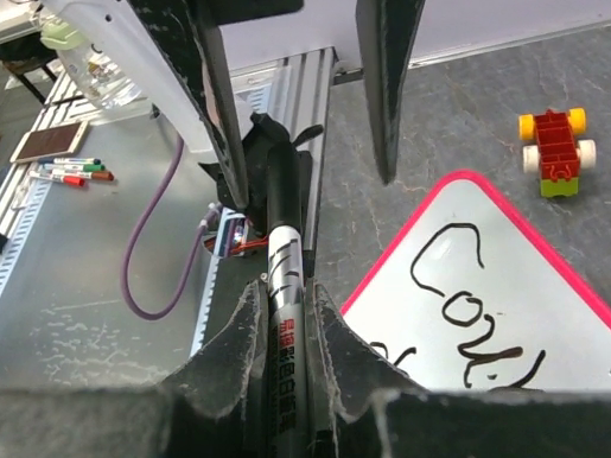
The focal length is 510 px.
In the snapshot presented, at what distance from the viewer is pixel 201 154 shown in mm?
500

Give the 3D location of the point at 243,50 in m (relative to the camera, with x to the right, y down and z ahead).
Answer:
(-0.097, -0.279, 0.803)

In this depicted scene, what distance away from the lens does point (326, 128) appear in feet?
2.258

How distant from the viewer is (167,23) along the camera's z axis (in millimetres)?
159

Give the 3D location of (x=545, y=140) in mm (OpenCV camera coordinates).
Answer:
(245, -90, 528)

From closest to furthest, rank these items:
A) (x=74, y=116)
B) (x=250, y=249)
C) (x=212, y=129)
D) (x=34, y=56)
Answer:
(x=212, y=129)
(x=250, y=249)
(x=74, y=116)
(x=34, y=56)

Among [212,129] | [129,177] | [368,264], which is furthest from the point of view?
[129,177]

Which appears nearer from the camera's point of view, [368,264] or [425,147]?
[368,264]

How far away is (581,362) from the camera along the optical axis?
23.9 cm

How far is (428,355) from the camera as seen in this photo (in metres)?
0.313

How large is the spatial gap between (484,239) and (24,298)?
64.2cm

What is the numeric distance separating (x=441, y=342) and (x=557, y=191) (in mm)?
277

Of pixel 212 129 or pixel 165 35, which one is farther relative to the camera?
pixel 212 129

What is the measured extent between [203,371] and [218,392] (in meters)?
0.011

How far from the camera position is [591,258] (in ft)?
1.541

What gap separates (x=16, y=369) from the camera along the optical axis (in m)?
0.628

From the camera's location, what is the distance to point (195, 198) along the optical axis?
69.4cm

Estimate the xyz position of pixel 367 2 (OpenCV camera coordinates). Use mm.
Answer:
(21, -78, 177)

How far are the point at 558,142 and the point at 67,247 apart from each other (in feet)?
2.102

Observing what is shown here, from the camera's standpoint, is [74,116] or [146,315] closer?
[146,315]

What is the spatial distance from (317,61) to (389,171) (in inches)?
24.23

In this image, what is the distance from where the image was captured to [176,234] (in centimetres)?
66.9

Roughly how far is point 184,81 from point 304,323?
10.5 cm
